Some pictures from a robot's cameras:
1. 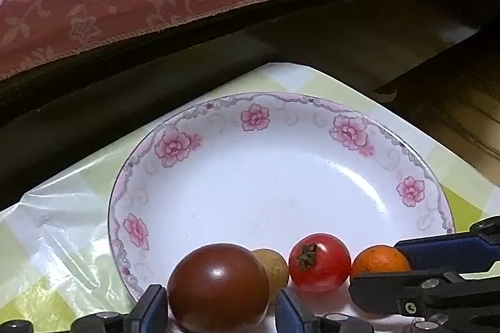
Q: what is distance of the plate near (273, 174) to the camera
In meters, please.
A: About 0.255 metres from the camera.
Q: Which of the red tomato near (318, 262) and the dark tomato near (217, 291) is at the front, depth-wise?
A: It's the dark tomato.
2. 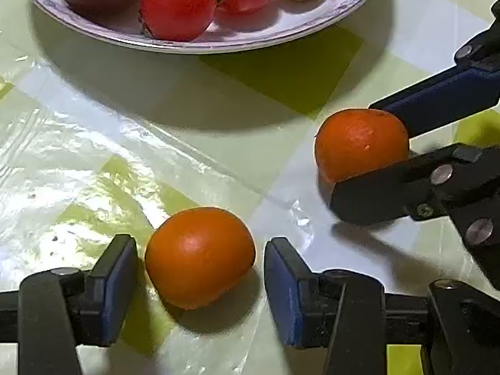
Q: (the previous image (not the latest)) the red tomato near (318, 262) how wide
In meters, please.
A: About 0.030 metres.
